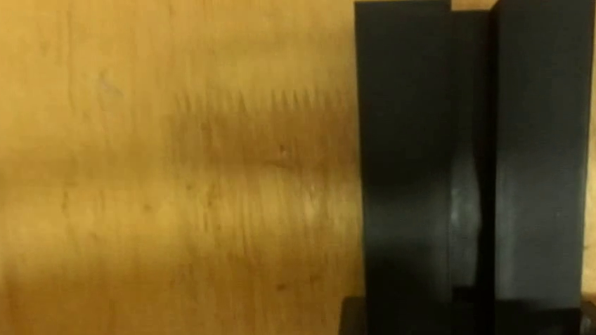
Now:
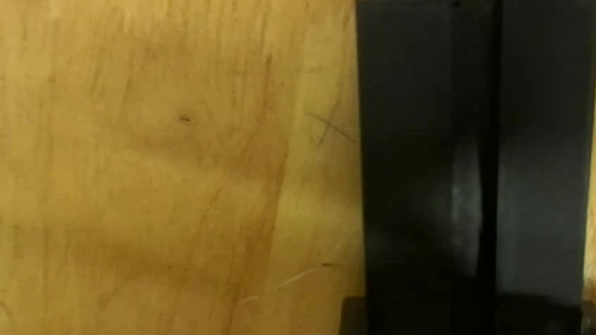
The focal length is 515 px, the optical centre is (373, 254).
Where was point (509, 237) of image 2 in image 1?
moved
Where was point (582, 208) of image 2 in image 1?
moved
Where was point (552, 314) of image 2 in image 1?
moved
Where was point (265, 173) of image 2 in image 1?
out of view
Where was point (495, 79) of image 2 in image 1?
moved
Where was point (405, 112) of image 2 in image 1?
moved
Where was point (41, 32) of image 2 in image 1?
out of view
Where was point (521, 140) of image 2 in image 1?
moved
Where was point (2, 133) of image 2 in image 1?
out of view
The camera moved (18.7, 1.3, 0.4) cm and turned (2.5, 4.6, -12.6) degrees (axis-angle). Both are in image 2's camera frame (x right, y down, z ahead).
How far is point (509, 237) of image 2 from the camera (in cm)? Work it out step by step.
Same point in image 1: it moved, so can't triangulate
Depth by eye: about 14.2 cm
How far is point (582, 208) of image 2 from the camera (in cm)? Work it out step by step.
Same point in image 1: it moved, so can't triangulate
Depth by eye: about 14.1 cm
